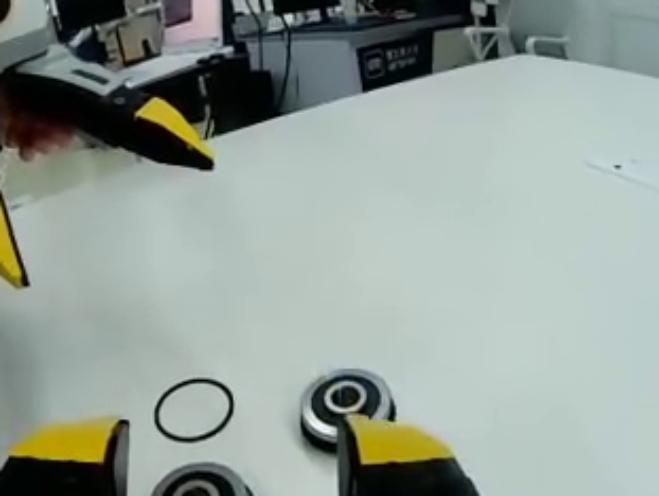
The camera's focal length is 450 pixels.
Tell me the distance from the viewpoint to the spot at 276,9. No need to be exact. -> Roughly 236 cm.
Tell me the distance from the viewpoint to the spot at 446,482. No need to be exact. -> Roughly 8 cm.
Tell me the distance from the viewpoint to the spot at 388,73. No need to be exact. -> Roughly 214 cm.
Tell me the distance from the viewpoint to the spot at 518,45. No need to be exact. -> Roughly 209 cm.
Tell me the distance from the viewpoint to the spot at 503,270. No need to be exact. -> Roughly 30 cm.
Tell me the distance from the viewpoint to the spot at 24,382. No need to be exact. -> Roughly 23 cm.
